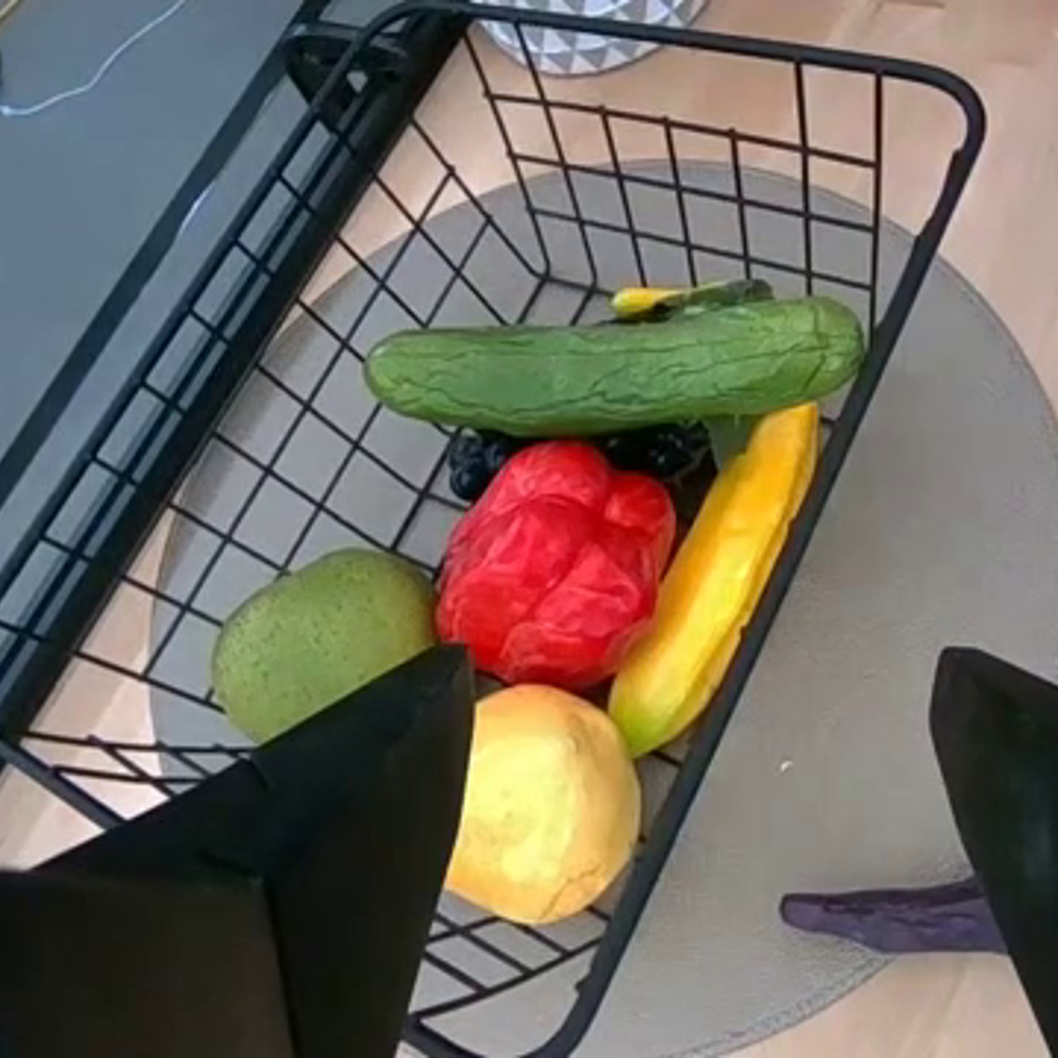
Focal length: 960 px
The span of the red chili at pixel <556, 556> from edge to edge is 3 inches.
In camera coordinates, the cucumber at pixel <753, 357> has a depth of 10 inches.
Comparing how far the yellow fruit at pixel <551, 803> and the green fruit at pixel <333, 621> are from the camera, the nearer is the yellow fruit.
